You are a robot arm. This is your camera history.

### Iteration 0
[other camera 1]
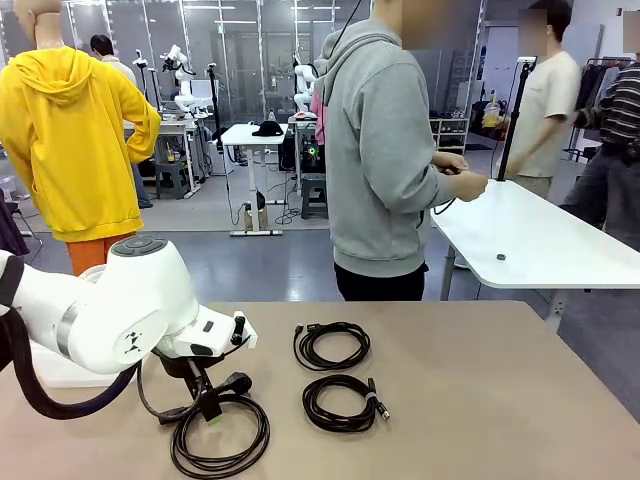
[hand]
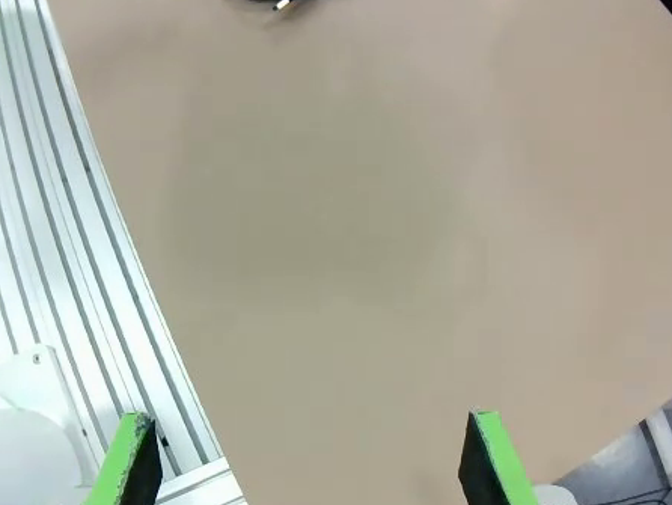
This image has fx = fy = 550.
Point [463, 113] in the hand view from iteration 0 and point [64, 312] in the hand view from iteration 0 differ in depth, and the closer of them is point [463, 113] in the hand view from iteration 0.

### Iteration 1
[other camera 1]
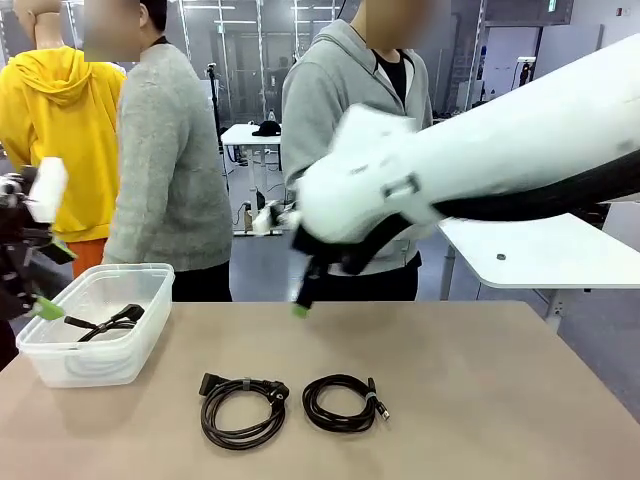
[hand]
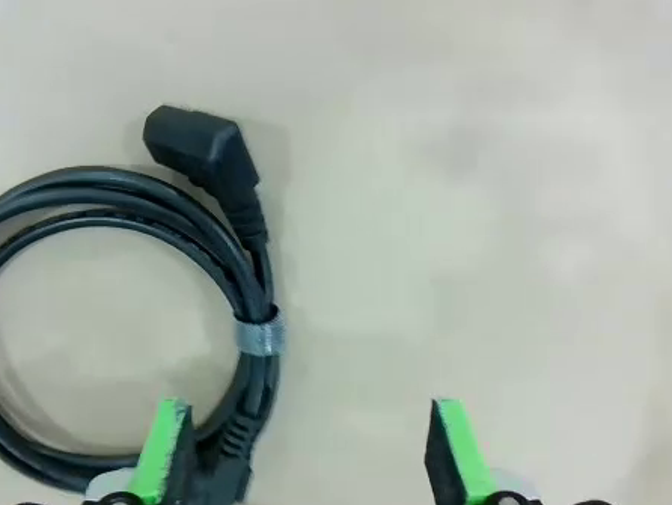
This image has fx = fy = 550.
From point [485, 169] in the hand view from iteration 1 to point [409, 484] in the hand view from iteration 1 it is 15.1 cm.
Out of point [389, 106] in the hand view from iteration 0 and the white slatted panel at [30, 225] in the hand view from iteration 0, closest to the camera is point [389, 106] in the hand view from iteration 0.
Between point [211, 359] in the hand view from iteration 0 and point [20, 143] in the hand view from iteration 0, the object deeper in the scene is point [20, 143] in the hand view from iteration 0.
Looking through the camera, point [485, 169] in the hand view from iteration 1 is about 21.9 cm away.
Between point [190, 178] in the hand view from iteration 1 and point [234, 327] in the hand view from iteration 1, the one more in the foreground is point [190, 178] in the hand view from iteration 1.
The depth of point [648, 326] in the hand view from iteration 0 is 38.6 cm.
